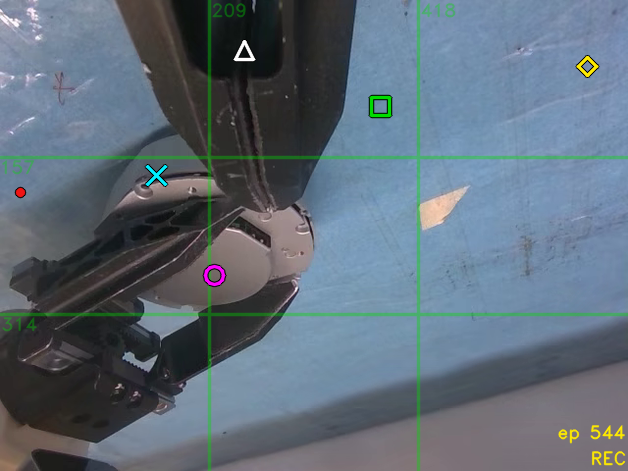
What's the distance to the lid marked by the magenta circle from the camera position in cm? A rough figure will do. 17 centimeters or so.
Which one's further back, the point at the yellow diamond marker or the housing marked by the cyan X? The point at the yellow diamond marker, by depth.
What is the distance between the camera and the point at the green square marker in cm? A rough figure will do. I'd estimate 17 centimeters.
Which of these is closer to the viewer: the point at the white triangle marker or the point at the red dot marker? The point at the white triangle marker is the nearer one.
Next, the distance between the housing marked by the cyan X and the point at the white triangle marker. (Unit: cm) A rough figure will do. Approximately 9 centimeters.
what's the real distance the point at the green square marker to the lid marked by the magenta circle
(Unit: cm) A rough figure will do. Best guess: 10 centimeters.
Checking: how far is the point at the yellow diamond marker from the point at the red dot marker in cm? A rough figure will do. roughly 26 centimeters
